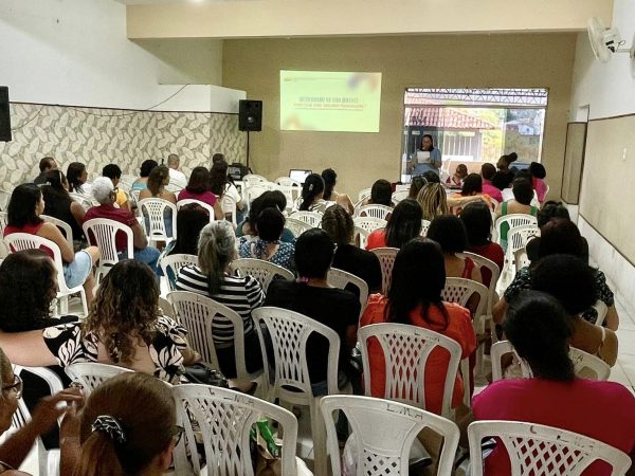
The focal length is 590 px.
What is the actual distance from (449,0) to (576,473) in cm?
777

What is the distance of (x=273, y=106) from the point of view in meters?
12.1

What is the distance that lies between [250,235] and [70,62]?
18.4 feet

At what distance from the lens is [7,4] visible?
270 inches

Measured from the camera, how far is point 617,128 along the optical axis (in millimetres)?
6458

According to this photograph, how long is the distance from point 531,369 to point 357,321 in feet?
3.11

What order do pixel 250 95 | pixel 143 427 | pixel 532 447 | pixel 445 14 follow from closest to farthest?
1. pixel 143 427
2. pixel 532 447
3. pixel 445 14
4. pixel 250 95

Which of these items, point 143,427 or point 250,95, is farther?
point 250,95

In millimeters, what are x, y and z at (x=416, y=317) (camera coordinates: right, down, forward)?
(389, 316, 2377)

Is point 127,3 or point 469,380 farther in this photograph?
point 127,3

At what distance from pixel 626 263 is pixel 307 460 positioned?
4068 mm

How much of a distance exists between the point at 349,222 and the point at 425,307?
128 cm

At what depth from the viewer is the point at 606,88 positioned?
7473mm

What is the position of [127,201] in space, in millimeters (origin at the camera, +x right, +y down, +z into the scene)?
(-1991, -383, 6100)

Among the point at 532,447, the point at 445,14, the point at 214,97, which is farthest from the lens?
the point at 214,97

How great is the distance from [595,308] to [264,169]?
33.0 ft

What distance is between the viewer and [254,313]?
8.51ft

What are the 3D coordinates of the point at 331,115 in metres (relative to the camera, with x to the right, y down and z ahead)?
(0.27, -2.42, 11.77)

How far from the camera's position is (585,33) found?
926 centimetres

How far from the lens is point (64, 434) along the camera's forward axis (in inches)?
63.2

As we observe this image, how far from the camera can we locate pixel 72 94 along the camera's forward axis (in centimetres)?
812

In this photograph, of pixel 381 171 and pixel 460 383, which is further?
pixel 381 171

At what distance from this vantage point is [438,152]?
11038 mm
